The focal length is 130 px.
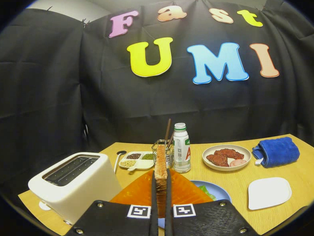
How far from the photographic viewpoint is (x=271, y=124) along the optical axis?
0.612m

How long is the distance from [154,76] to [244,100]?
581mm

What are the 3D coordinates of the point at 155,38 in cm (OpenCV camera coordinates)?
(-1.7, -62.6, 74.8)

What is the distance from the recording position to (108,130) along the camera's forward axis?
0.915 metres

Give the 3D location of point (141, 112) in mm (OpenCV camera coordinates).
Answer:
(-94, -40, 820)

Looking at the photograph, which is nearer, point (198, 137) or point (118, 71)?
point (198, 137)

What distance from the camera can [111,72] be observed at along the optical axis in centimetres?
83.2

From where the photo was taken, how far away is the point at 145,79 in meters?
0.793

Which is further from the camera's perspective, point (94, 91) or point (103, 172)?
point (94, 91)

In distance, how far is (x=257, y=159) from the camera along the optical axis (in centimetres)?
38.1

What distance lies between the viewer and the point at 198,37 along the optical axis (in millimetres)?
666

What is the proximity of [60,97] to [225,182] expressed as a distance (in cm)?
106.5

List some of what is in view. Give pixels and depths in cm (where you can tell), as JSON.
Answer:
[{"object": "utensil holder", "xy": [169, 156], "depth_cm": 47.6}, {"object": "orange mat", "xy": [141, 191], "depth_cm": 9.2}, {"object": "leafy greens", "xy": [205, 191]}, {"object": "white toaster", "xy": [74, 184], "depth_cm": 15.9}, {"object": "white square tray", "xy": [269, 192]}, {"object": "folded blue towel", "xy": [276, 152]}]

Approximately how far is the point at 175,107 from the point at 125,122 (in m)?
0.352

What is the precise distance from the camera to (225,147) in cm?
53.2

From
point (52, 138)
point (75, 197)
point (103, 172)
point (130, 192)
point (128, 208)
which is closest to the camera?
point (128, 208)

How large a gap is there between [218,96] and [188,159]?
0.483 meters

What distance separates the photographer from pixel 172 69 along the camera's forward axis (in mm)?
748
